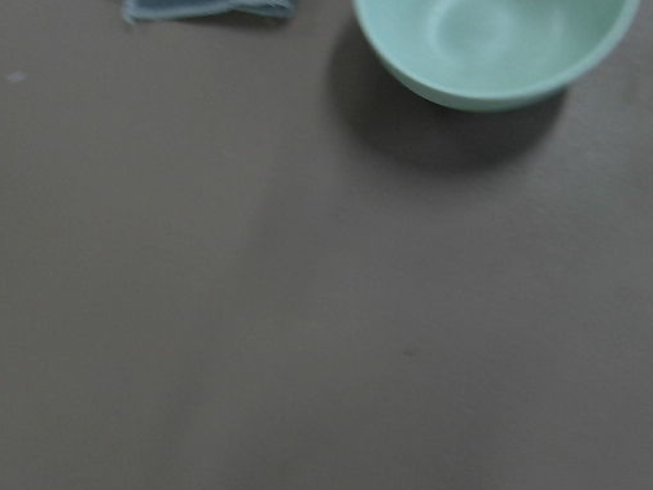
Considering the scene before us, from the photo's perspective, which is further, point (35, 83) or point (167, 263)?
point (35, 83)

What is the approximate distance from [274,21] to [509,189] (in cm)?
17.4

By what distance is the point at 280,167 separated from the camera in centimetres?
34.5

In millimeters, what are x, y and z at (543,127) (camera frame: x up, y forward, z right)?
(64, 331, 119)

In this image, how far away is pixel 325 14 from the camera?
36.3cm

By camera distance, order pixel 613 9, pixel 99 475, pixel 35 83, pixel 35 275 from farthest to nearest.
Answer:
pixel 35 83
pixel 35 275
pixel 99 475
pixel 613 9

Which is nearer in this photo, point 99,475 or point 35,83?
point 99,475

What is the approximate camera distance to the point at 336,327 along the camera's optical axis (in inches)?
12.67

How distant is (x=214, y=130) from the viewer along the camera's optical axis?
1.168ft

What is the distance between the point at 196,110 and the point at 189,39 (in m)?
0.05

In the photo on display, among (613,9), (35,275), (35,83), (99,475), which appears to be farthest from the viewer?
(35,83)

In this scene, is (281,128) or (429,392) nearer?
(429,392)

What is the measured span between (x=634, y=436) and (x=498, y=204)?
0.436 ft

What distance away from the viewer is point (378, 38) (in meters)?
0.30

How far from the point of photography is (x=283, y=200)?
1.119 feet

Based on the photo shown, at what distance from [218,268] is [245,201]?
0.137ft

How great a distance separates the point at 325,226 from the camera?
0.34 m

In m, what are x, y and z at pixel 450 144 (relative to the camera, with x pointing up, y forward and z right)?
(0.056, 0.335, 0.069)

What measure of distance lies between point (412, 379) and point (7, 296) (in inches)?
9.43

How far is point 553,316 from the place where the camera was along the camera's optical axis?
1.012 feet

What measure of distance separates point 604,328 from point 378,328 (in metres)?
0.11

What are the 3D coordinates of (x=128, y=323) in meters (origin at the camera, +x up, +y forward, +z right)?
(-0.044, 0.337, -0.112)

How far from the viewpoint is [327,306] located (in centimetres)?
32.5
